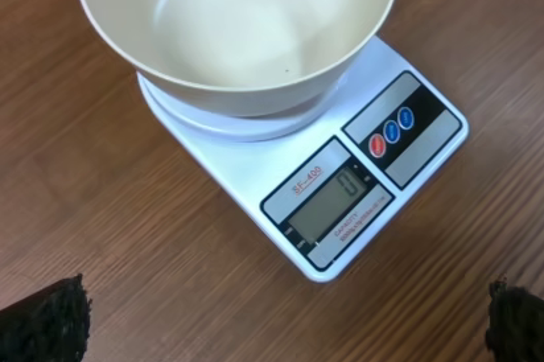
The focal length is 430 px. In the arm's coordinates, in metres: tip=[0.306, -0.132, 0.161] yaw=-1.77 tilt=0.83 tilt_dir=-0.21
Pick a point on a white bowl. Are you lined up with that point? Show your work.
White bowl: at (238, 0)
Spot straight below the gripper: (289, 316)
Offset right in the image ≈ -0.038 m
Offset up in the image ≈ 0.197 m
Image right, in the arm's axes = (cos(yaw), sin(yaw)) = (cos(-1.77), sin(-1.77)) = (-0.198, -0.980)
Image up, in the arm's axes = (-sin(yaw), cos(yaw)) = (0.980, -0.198)
Move = offset right × image right + offset up × image up = -0.038 × (-0.198, -0.980) + 0.197 × (0.980, -0.198) = (0.201, -0.002) m
Goal = tip + move = (0.306, -0.132) + (0.201, -0.002) = (0.507, -0.134) m
Length of the move = √(0.201² + (-0.002)²) = 0.201 m
Lined up (within 0.02 m)? 0.201 ≥ 0.02, so no
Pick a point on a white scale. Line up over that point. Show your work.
White scale: at (320, 165)
Spot straight below the gripper: (289, 316)
Offset right in the image ≈ 0.018 m
Offset up in the image ≈ 0.088 m
Image right, in the arm's axes = (cos(yaw), sin(yaw)) = (cos(-1.77), sin(-1.77)) = (-0.198, -0.980)
Image up, in the arm's axes = (-sin(yaw), cos(yaw)) = (0.980, -0.198)
Move = offset right × image right + offset up × image up = 0.018 × (-0.198, -0.980) + 0.088 × (0.980, -0.198) = (0.083, -0.035) m
Goal = tip + move = (0.306, -0.132) + (0.083, -0.035) = (0.389, -0.167) m
Length of the move = √(0.083² + (-0.035)²) = 0.090 m
Lined up to begin with (within 0.02 m)? 0.090 ≥ 0.02, so no
